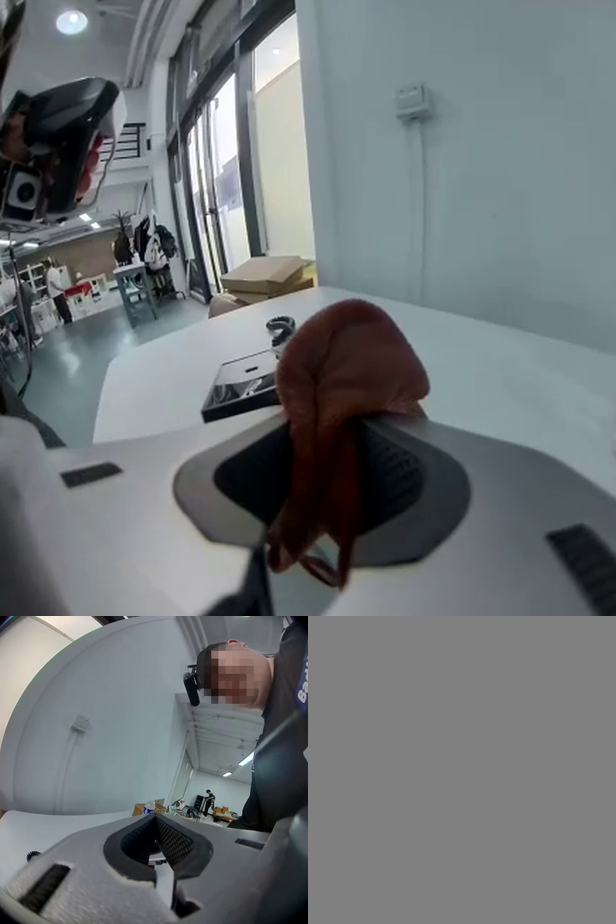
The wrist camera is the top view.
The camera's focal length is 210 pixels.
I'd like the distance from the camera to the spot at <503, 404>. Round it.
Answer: Around 18 cm.
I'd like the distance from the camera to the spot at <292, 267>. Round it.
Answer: Around 69 cm.
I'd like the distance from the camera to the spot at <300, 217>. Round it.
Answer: Around 121 cm.
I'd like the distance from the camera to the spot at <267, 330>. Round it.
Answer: Around 41 cm.
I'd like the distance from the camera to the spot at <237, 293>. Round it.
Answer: Around 73 cm.
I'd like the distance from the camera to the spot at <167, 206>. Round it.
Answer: Around 310 cm.
